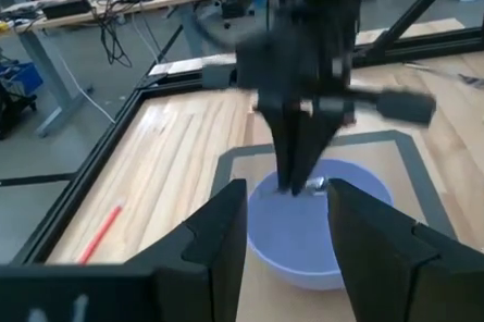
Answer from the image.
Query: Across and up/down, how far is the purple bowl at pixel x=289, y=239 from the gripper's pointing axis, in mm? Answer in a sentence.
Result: The gripper should go 25 millimeters to the right and 186 millimeters down.
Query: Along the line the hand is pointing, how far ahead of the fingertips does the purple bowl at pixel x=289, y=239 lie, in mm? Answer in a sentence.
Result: The approach depth from the fingertips to the purple bowl at pixel x=289, y=239 is about 231 millimeters.
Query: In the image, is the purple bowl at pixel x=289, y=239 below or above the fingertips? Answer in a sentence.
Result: In the image, the purple bowl at pixel x=289, y=239 is below the fingertips.
